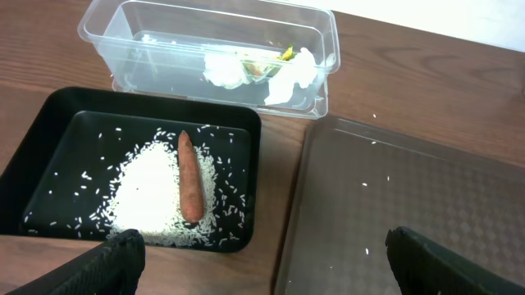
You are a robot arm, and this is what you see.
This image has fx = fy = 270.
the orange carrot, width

About 24 mm, judging by the image.

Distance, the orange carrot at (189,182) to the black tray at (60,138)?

Straight line: 187 mm.

